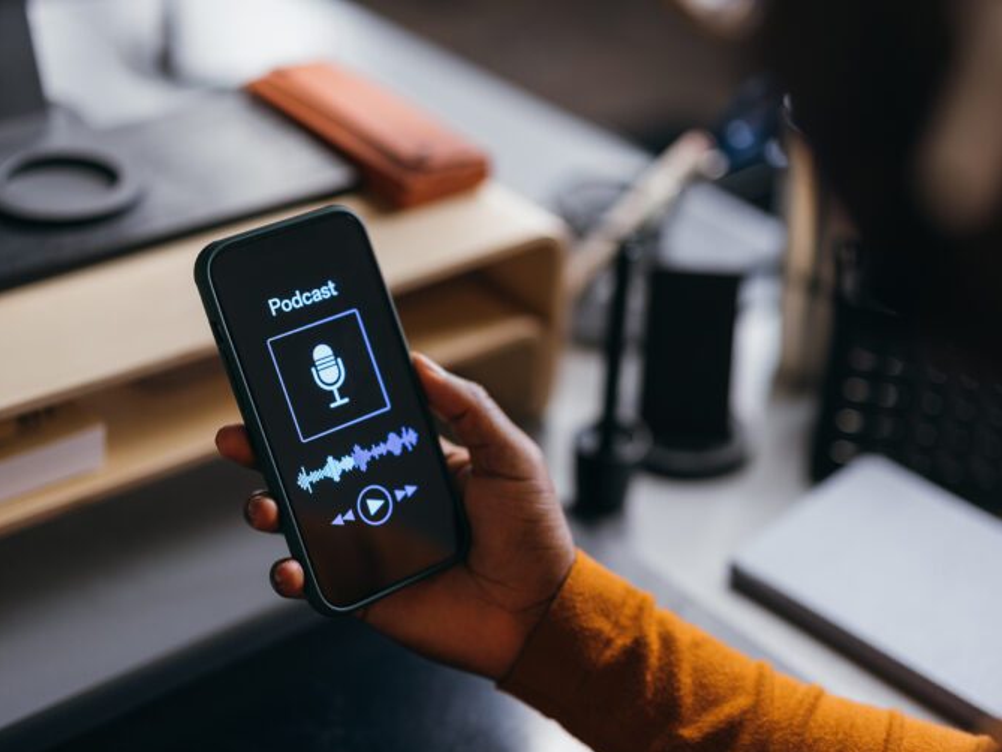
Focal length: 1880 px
Depth reading at the point at (399,159) (meters)? Leave out the unit.
=> 1.174
Compute the depth of the orange leather pouch in camera coordinates. Give it in meters. Leave out the unit.
=> 1.199
Would you say the point at (247,364) lies more than 0.7 metres from where the camera is?
=> yes
Measure the point at (538,650) to the orange leather pouch seen at (376,132), straight line. Give it in meters. Leave out the unit.
=> 0.368
How far is the point at (399,159) from the point at (995,456) (meters)? Leave out the unit.
=> 0.425
Tell me the distance from the viewpoint to the point at (995,456). Give it in meters. Leave out the unit.
=> 1.208
Tell me the distance from the viewpoint to the point at (538,650). Give it in meters. Leave out the unit.
=> 1.019
